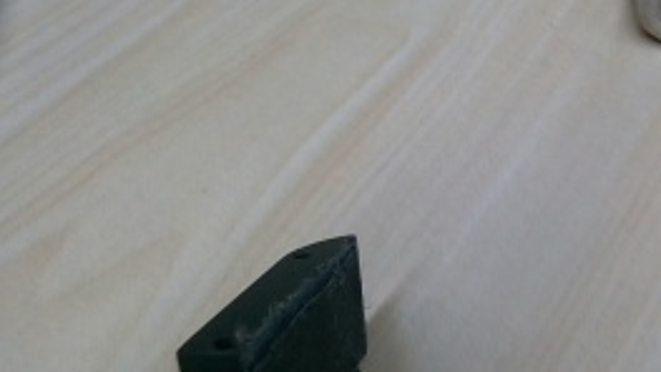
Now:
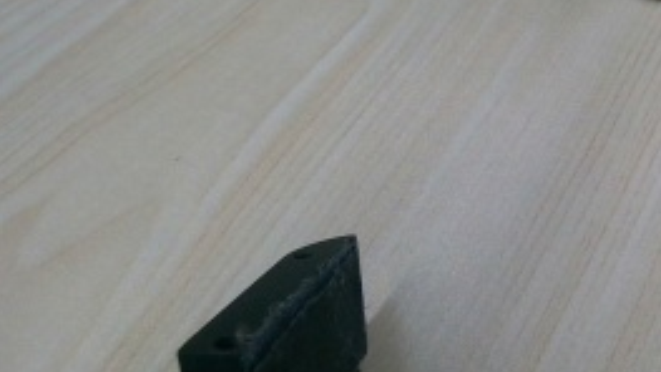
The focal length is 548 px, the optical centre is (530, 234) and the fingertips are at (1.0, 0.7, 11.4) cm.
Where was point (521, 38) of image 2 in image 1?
[566, 78]
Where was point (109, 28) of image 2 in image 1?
[145, 46]
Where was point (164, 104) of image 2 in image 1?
[195, 131]
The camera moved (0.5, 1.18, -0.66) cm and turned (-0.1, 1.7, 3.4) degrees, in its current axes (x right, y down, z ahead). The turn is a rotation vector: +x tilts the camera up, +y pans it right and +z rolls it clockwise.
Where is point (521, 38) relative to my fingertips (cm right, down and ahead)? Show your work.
Same point in image 1: (566, 78)
Lens distortion: small
With the camera's turn undone = (566, 78) rotated by (0.1, -1.7, -3.4) degrees = (540, 76)
Shift in y = 76 - 38 = 38 px
Pixels from centre = 76 - 234 = -158 px
Depth = (focal length · move down - pixels from centre · move ahead) / shift = (548 · 1.18 - (-158) · (-0.66)) / 38 = (646.64 - 104.28) / 38 = 542.36 / 38 = 14.3 cm
Right of the camera = (x - centre x) · depth / focal length = (521 - 530) · 14.3 / 548 = -0.2 cm
Down from the camera = (y - centre y) · depth / focal length = (38 - 234) · 14.3 / 548 = -5.1 cm
From the fingertips = (right, down, depth) - fingertips = (-0.2, -5.1, 14.3) - (1.0, 0.7, 11.4) = (-1.2, -5.8, 2.9) cm
Would the fingertips close on that exact spot? no
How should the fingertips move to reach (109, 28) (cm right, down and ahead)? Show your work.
Same point in image 1: (145, 46)
Lens distortion: small
With the camera's turn undone = (145, 46) rotated by (0.1, -1.7, -3.4) degrees = (109, 65)
Shift in y = 65 - 28 = 37 px
Pixels from centre = 65 - 234 = -169 px
Depth = (focal length · move down - pixels from centre · move ahead) / shift = (548 · 1.18 - (-169) · (-0.66)) / 37 = (646.64 - 111.54) / 37 = 535.1 / 37 = 14.5 cm
Right of the camera ≈ -11.3 cm
Down from the camera ≈ -5.5 cm
From the fingertips = (right, down, depth) - fingertips = (-11.3, -5.5, 14.5) - (1.0, 0.7, 11.4) = (-12.3, -6.2, 3.1) cm
Would the fingertips close on that exact spot? no
